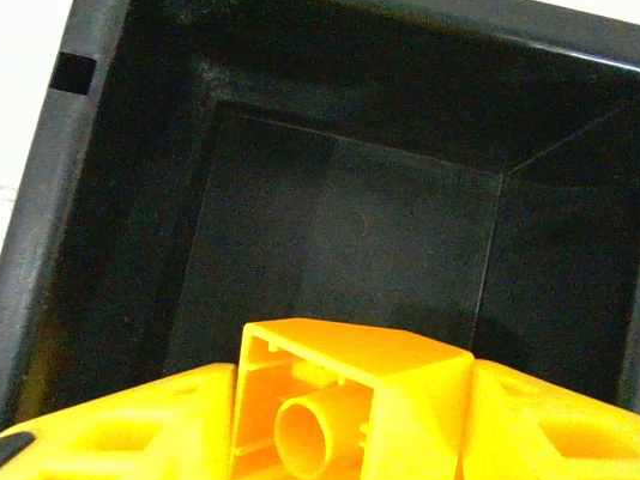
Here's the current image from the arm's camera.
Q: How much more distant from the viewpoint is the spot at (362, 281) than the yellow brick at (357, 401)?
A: 7.2 cm.
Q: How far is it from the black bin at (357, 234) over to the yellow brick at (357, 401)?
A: 8.0 cm.
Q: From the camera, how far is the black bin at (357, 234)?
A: 15.8 cm.
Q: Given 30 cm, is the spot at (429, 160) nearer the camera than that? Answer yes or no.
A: Yes.
